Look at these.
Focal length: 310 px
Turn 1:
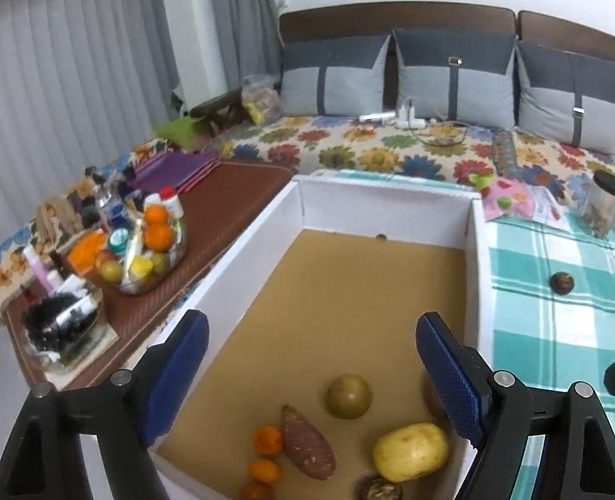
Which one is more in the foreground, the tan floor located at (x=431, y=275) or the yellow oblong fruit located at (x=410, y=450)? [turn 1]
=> yellow oblong fruit
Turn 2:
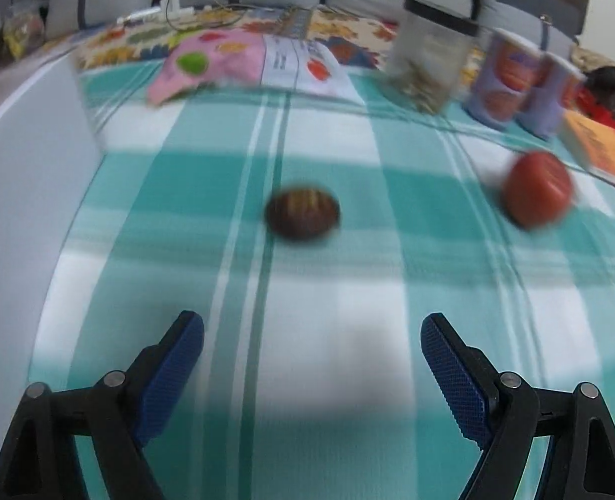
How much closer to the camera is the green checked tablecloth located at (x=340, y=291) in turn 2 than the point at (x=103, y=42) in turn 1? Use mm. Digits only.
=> 1632
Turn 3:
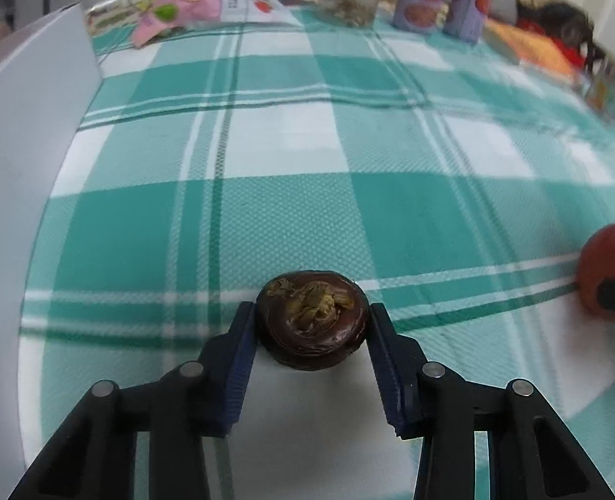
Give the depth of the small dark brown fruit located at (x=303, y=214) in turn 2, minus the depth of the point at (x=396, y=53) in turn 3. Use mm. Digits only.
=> -120
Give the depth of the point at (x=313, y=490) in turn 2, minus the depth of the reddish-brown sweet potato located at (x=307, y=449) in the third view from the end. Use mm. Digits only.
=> -135
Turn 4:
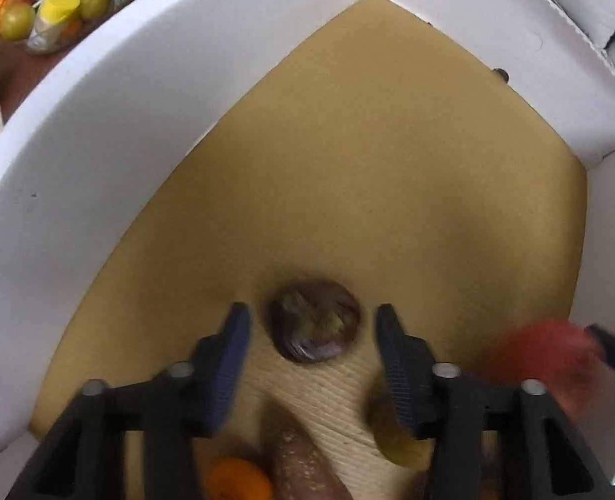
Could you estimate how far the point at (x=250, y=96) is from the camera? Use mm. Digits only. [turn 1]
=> 1338
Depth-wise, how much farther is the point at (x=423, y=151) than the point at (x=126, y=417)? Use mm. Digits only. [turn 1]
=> 890
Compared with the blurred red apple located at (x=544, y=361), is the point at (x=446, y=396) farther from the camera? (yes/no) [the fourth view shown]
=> No.
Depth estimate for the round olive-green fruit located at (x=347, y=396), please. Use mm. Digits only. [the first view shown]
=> 279
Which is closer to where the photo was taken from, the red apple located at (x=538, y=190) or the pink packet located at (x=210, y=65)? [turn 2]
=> red apple
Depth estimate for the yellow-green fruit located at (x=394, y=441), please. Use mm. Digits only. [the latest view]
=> 119
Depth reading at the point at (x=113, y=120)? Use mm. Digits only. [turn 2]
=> 240
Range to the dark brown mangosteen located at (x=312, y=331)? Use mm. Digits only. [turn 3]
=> 110
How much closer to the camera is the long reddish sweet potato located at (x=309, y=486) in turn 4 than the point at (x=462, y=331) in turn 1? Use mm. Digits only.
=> 247
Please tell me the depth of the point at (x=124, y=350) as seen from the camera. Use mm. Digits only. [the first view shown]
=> 506
